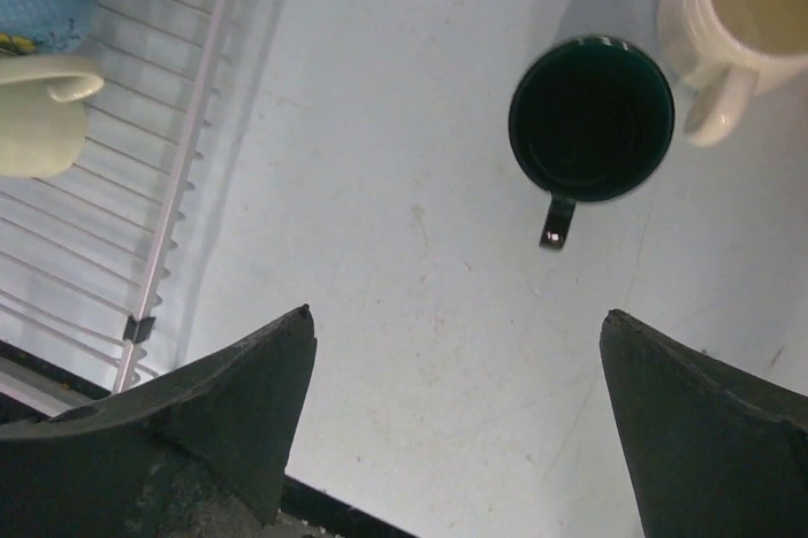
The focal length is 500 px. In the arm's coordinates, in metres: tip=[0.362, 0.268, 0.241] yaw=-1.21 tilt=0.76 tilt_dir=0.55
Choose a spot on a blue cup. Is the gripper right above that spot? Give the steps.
Blue cup: at (29, 20)
Going straight down, the gripper lands at: (515, 241)
Error right in the picture ≈ -0.306 m
Error up in the picture ≈ 0.146 m
Picture right, in the arm's axes = (cos(yaw), sin(yaw)) = (cos(-1.21), sin(-1.21)) = (0.353, -0.936)
Picture up, in the arm's axes = (-sin(yaw), cos(yaw)) = (0.936, 0.353)
Move = error right * picture right + error up * picture up = -0.306 * (0.353, -0.936) + 0.146 * (0.936, 0.353) = (0.029, 0.338) m
New position = tip + move = (0.362, 0.268) + (0.029, 0.338) = (0.391, 0.606) m
Distance to move = sqrt(0.029^2 + 0.338^2) = 0.339 m
Lined up (within 0.02 m)? 0.339 >= 0.02, so no
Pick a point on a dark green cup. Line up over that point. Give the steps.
Dark green cup: at (592, 112)
Going straight down, the gripper lands at: (515, 241)
Error right in the picture ≈ 0.052 m
Error up in the picture ≈ 0.090 m
Picture right, in the arm's axes = (cos(yaw), sin(yaw)) = (cos(-1.21), sin(-1.21)) = (0.353, -0.936)
Picture up, in the arm's axes = (-sin(yaw), cos(yaw)) = (0.936, 0.353)
Move = error right * picture right + error up * picture up = 0.052 * (0.353, -0.936) + 0.090 * (0.936, 0.353) = (0.103, -0.017) m
New position = tip + move = (0.362, 0.268) + (0.103, -0.017) = (0.465, 0.251) m
Distance to move = sqrt(0.103^2 + (-0.017)^2) = 0.104 m
Lined up already (within 0.02 m)? 0.104 >= 0.02, so no
